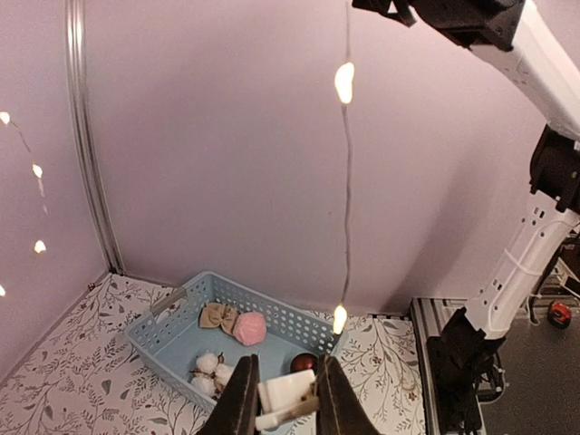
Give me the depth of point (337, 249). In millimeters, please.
The depth is 598 millimeters.
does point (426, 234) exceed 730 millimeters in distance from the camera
No.
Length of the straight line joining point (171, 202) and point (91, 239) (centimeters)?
My estimate is 24.7 centimeters.
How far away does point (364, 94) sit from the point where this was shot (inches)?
The camera is 18.3 inches from point (364, 94).
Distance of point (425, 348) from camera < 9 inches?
No.
